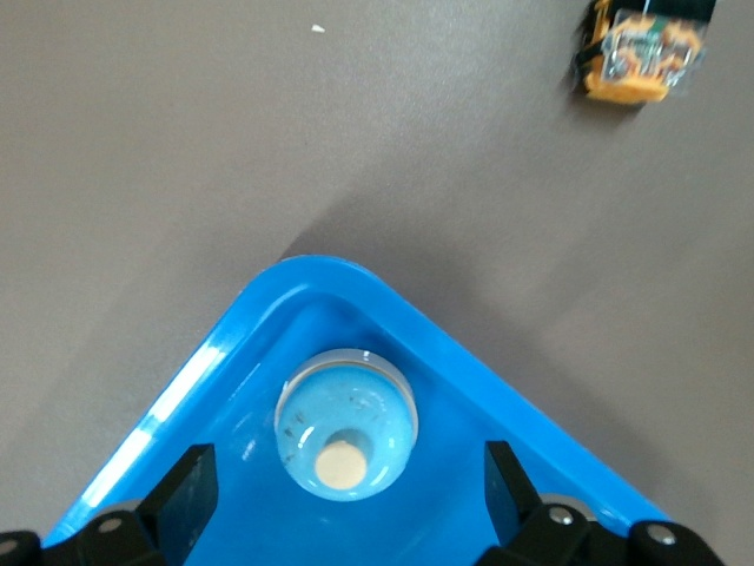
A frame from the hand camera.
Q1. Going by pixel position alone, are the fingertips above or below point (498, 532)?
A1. Above.

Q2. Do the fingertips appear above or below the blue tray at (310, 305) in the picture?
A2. Below.

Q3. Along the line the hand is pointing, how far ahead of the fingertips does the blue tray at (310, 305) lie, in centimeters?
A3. Approx. 4.0 centimeters.

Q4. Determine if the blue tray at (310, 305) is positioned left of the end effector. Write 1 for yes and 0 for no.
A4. 1

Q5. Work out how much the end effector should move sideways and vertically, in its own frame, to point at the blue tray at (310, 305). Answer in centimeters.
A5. Left by 1.9 centimeters, up by 4.6 centimeters.

